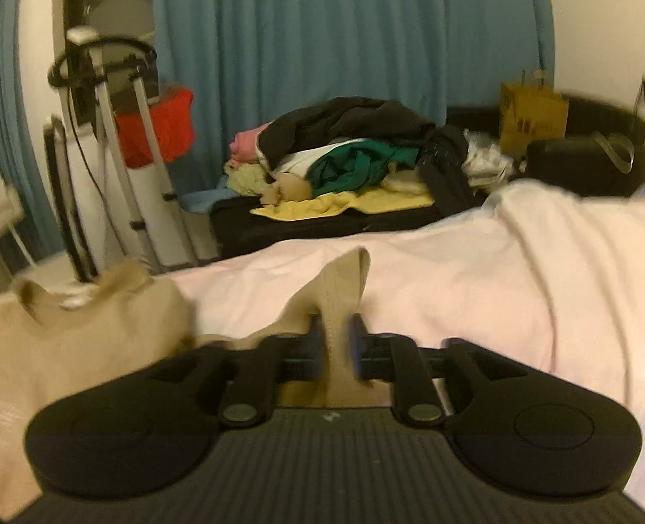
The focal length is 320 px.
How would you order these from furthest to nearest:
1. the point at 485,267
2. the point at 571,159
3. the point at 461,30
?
1. the point at 461,30
2. the point at 571,159
3. the point at 485,267

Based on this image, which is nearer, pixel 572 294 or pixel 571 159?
pixel 572 294

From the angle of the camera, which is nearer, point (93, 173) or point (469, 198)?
point (469, 198)

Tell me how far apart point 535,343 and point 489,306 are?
0.046m

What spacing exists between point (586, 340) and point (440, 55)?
49.87 inches

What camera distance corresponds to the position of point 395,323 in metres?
0.212

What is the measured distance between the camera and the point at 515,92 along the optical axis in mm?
935

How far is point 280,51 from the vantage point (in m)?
1.004

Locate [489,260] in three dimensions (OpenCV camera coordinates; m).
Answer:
(0.141, -0.001, 0.243)

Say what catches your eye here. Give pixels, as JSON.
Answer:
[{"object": "ribbed sleeve", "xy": [341, 289]}]

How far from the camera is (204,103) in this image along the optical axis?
1.036 metres

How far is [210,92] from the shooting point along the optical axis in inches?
39.99

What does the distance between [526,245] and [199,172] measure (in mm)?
1144

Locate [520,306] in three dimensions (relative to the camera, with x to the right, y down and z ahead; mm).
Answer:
(142, 33, 196)

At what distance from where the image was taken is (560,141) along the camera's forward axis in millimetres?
601

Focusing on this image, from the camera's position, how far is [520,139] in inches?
39.46

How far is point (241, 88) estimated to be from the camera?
1.059 meters

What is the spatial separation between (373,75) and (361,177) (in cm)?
58.0
